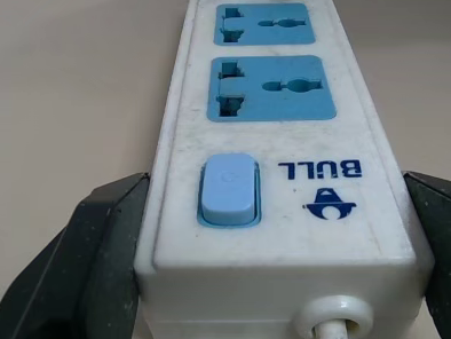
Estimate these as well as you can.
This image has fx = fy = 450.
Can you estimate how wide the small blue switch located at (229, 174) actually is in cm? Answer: The small blue switch located at (229, 174): about 1.1 centimeters.
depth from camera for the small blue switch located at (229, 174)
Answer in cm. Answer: 9.3 centimeters.
